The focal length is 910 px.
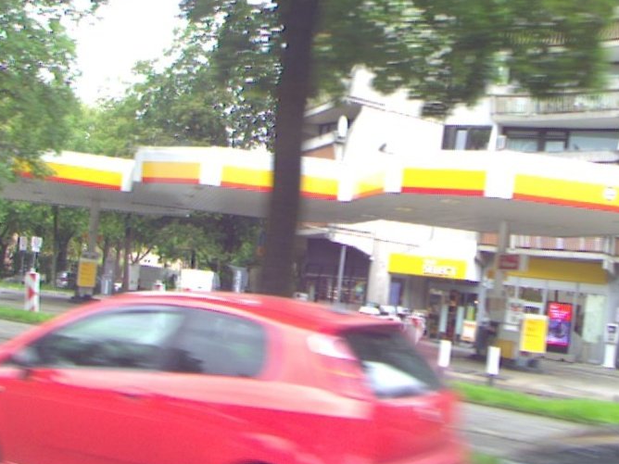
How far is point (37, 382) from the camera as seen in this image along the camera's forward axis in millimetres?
5769

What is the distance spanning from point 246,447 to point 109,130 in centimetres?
5717

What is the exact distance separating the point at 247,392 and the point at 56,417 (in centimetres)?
145

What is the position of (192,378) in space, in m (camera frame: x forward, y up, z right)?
(5.17, -0.80, -0.67)

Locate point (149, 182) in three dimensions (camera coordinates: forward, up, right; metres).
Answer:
(27.71, 1.40, -4.79)

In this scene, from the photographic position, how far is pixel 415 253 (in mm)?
40985

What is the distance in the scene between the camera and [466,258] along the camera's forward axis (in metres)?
39.1

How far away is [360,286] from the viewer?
135 ft

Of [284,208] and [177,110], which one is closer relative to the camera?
[284,208]

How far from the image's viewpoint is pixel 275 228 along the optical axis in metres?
8.46

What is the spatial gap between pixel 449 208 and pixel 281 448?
22728 mm

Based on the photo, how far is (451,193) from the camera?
22232 millimetres

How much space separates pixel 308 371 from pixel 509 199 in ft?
59.4

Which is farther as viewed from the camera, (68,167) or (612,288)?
(612,288)

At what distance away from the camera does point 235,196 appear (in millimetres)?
30496

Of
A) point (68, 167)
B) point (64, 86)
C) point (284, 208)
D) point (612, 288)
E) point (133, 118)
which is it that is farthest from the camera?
point (133, 118)

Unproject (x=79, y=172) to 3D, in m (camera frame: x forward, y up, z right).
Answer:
(31.61, 1.92, -7.86)

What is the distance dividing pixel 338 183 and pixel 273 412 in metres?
22.5

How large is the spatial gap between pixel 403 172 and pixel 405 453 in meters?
18.3

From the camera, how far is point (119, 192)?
33.6m

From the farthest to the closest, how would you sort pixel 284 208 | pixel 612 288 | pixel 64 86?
pixel 612 288 → pixel 64 86 → pixel 284 208

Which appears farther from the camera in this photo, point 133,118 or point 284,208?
point 133,118

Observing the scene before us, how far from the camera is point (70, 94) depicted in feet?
77.8
